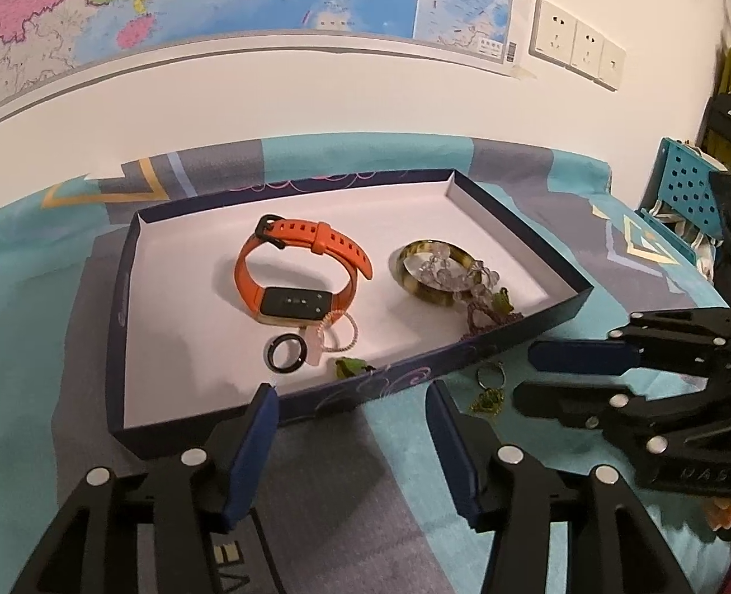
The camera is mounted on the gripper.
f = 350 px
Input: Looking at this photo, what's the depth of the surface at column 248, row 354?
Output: Roughly 17.6 centimeters from the viewpoint.
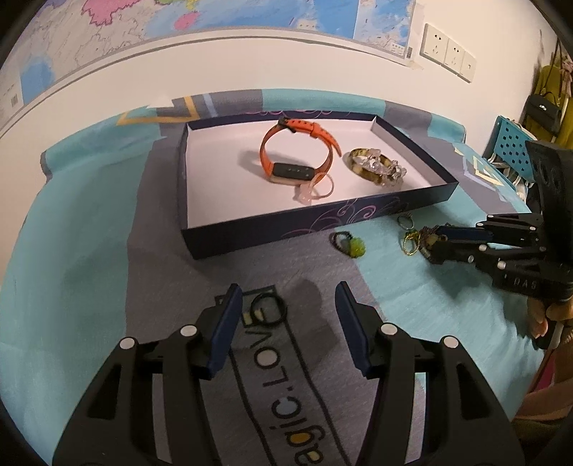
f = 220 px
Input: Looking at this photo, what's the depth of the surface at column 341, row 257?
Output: Roughly 16.2 centimeters from the viewpoint.
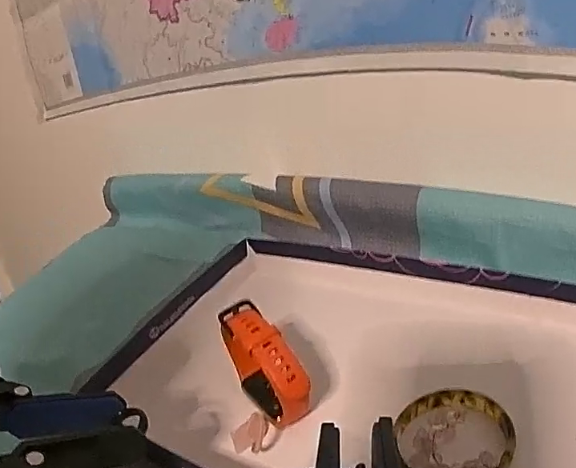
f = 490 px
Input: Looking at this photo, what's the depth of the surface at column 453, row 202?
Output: Roughly 35.8 centimeters from the viewpoint.
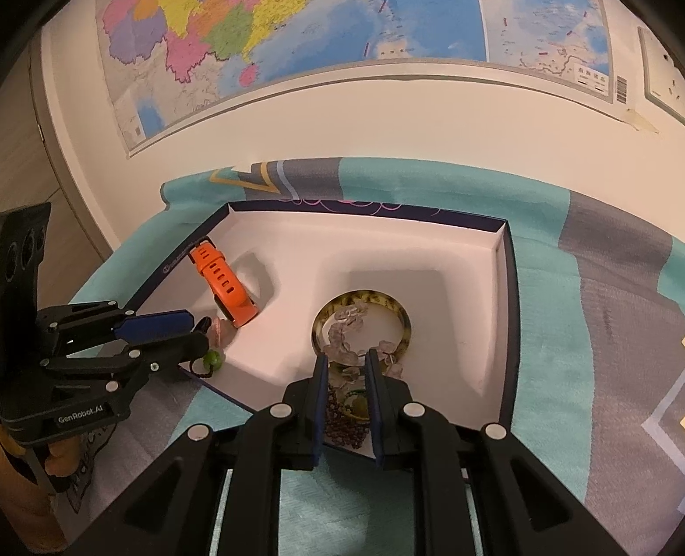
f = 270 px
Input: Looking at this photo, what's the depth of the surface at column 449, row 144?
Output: Roughly 23.6 centimeters from the viewpoint.
